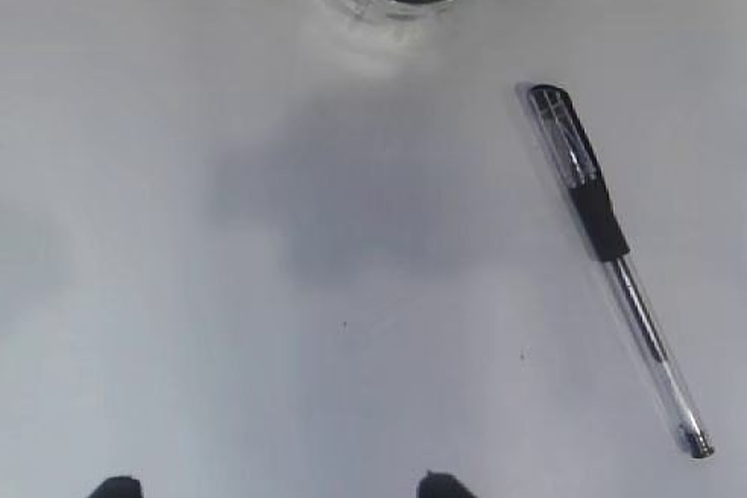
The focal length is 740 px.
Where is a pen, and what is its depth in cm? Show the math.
Location: (565, 138)
Edges: (542, 86), (704, 457)
Size in pixels = sqrt((704 - 542)^2 + (457 - 86)^2) = 405 px
Real size: about 15.0 cm
Distance = focal length * real size / size in pixels = 740 * 15.0 / 405 = 27.4 cm
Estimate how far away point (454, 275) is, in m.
0.272
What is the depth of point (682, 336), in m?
0.284
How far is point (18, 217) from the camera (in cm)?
25.3
